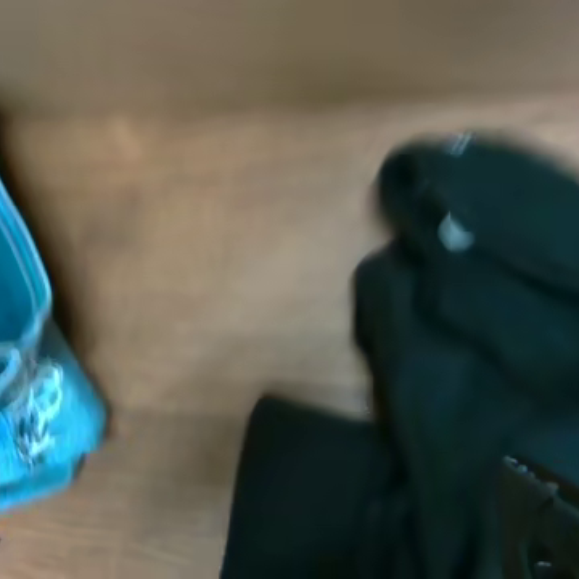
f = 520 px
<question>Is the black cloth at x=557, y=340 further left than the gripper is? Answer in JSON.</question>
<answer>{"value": false}</answer>
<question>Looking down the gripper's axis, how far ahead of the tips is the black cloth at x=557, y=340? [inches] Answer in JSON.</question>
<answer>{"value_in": 5.3}</answer>
